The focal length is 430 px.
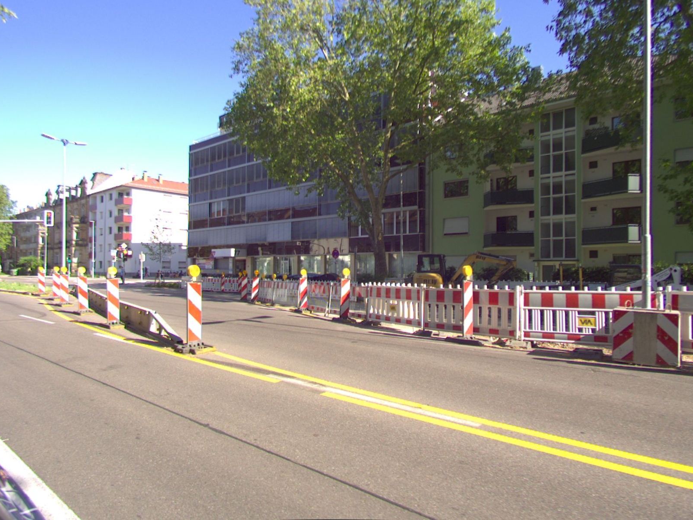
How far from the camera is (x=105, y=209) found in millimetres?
71894

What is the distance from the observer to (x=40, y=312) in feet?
49.0

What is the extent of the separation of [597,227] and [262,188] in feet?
102

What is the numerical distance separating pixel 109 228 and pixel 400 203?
5985 cm

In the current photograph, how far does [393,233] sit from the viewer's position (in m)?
42.4

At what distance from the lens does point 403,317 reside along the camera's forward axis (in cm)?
1032

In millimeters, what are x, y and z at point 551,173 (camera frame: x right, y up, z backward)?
(13205, 5453, -28210)

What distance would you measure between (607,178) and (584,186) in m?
1.57

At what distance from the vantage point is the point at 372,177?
101 ft

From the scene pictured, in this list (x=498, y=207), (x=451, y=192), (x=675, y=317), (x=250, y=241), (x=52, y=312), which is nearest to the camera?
(x=675, y=317)

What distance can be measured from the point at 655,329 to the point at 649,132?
9264 mm

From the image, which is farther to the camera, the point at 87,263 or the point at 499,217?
the point at 87,263

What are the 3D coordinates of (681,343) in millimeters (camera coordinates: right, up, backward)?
(4622, -1120, -6096)

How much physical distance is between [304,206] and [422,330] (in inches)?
1270

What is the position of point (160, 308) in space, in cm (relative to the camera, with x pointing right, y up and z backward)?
(-690, -175, -1589)

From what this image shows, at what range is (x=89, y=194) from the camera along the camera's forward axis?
76389mm

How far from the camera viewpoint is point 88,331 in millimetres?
10193

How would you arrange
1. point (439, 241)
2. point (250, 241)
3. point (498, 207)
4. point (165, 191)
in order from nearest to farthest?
1. point (498, 207)
2. point (439, 241)
3. point (250, 241)
4. point (165, 191)

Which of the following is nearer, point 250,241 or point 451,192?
point 451,192

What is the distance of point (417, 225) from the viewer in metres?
33.6

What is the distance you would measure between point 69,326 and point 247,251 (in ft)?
119

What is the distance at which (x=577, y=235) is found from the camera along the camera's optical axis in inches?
1160
